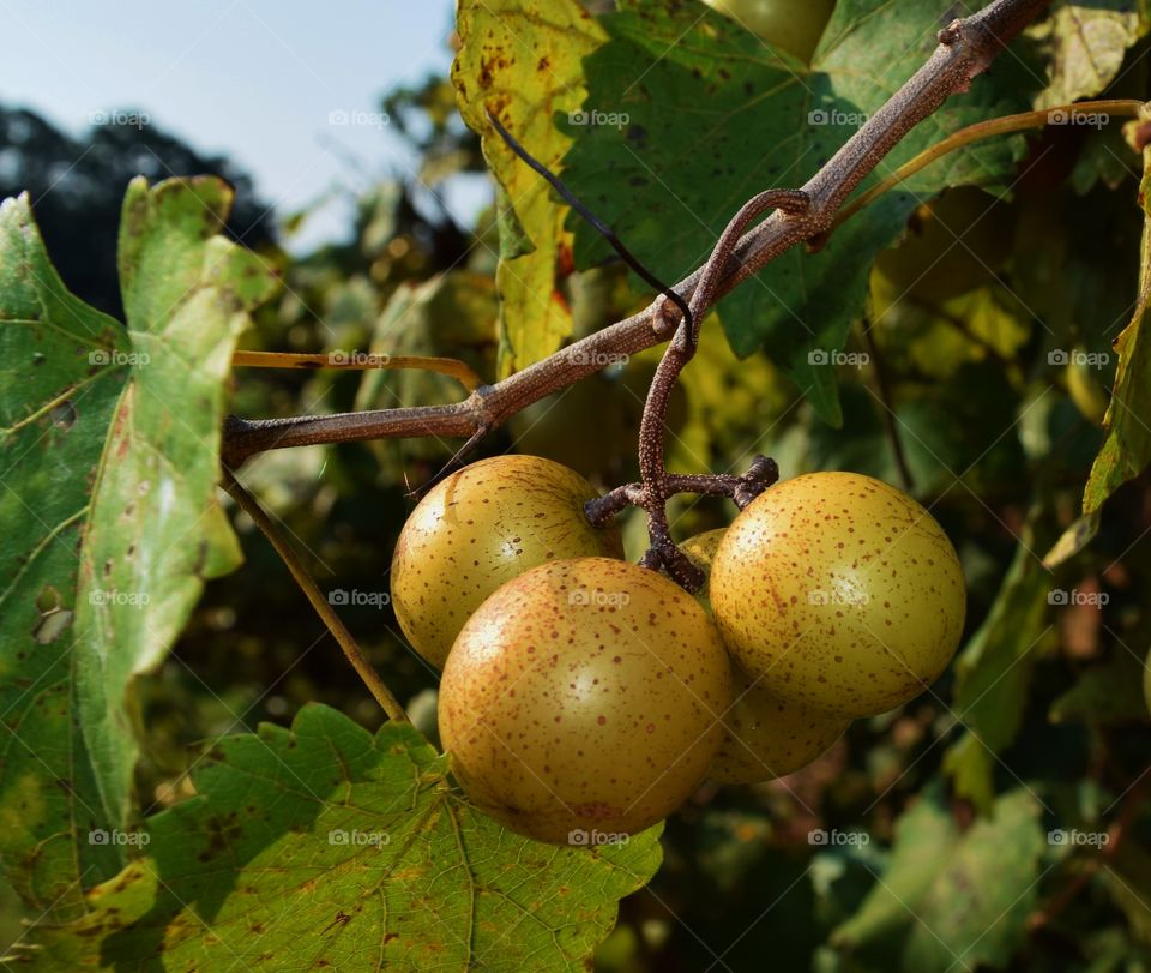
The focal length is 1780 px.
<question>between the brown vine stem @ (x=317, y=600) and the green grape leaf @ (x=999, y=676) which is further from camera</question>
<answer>the green grape leaf</answer>
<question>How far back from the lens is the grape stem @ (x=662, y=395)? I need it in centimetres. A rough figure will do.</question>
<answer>16 cm</answer>
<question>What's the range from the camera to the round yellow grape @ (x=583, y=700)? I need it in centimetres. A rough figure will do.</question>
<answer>15 cm</answer>
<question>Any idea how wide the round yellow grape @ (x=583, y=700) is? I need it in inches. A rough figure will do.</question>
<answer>1 in</answer>
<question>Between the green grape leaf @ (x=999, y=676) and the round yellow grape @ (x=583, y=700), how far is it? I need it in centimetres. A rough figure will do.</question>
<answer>13 cm</answer>
